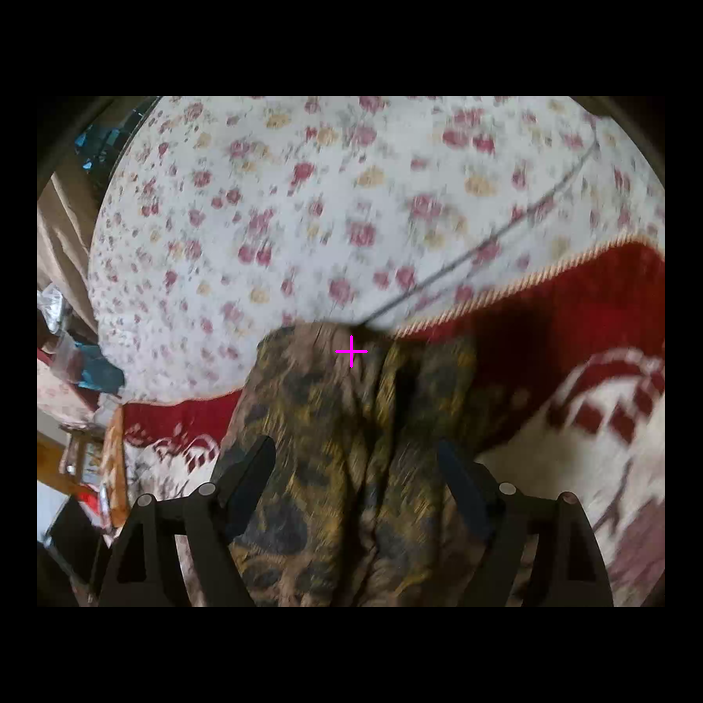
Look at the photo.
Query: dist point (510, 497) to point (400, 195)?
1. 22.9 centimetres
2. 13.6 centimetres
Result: 1.
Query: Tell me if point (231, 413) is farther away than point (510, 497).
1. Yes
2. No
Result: 1.
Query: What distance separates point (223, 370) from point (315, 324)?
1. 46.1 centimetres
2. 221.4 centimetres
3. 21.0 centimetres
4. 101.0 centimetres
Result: 3.
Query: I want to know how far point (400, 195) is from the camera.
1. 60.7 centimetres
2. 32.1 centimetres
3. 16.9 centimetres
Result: 3.
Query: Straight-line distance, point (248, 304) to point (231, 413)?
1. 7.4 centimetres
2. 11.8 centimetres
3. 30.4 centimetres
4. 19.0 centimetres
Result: 4.
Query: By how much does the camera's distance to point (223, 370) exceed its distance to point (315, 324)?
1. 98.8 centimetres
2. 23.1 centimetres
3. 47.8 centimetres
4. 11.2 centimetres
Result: 4.
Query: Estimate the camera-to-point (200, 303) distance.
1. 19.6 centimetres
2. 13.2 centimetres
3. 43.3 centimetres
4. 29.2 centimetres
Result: 4.
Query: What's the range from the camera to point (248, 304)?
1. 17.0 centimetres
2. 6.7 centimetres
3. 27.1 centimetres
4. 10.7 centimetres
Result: 3.
